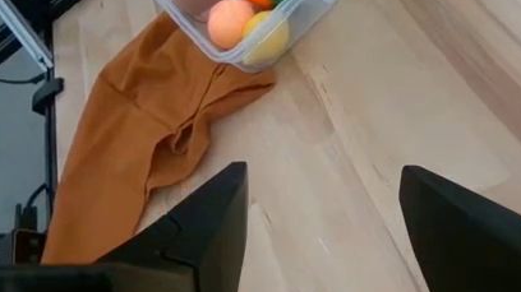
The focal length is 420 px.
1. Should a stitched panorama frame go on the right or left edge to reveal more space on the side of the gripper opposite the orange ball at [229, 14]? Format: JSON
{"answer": "right"}
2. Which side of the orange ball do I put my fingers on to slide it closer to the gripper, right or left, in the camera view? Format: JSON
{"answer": "left"}
